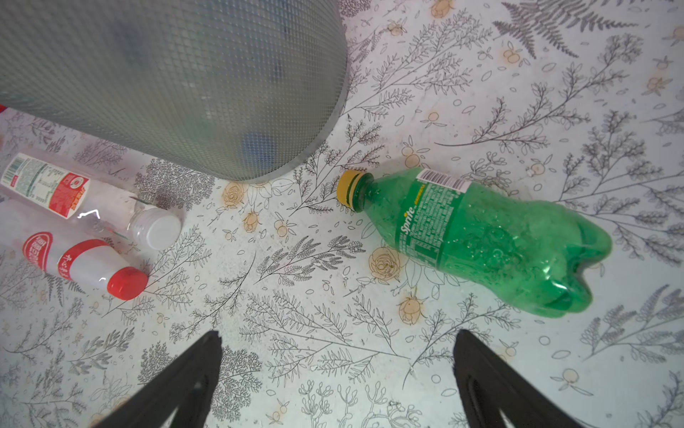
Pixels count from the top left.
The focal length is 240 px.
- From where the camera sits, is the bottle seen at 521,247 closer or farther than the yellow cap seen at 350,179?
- closer
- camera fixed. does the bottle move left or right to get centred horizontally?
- left
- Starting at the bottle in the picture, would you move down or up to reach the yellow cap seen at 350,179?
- up
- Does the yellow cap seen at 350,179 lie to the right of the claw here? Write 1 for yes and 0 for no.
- 1
